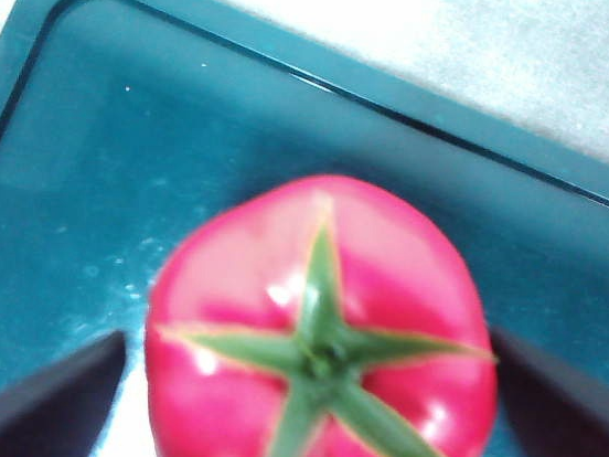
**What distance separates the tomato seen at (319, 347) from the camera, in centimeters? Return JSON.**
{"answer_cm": 8.6}

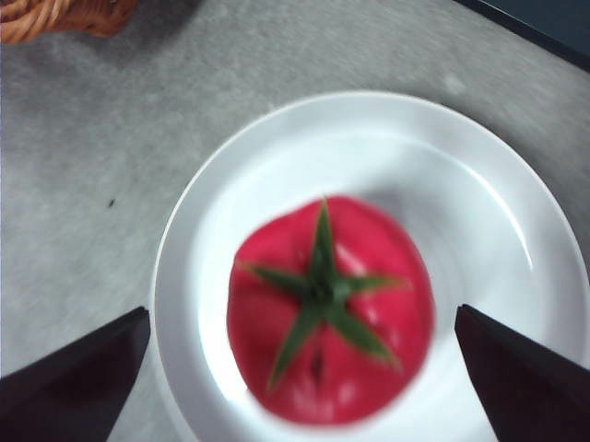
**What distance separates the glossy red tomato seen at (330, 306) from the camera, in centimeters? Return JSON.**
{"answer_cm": 13.4}

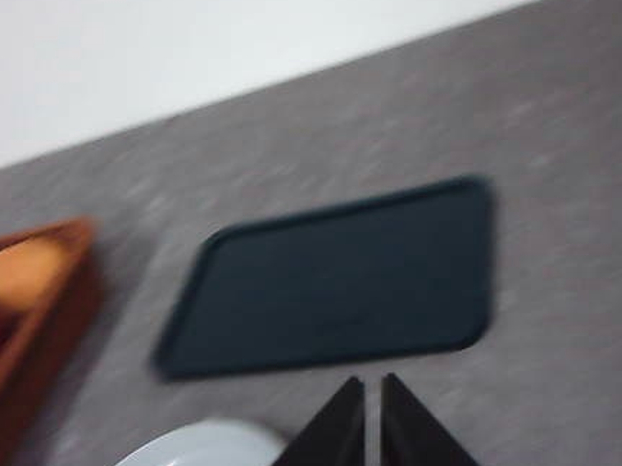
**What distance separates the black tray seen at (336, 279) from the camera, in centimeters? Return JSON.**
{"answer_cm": 48.5}

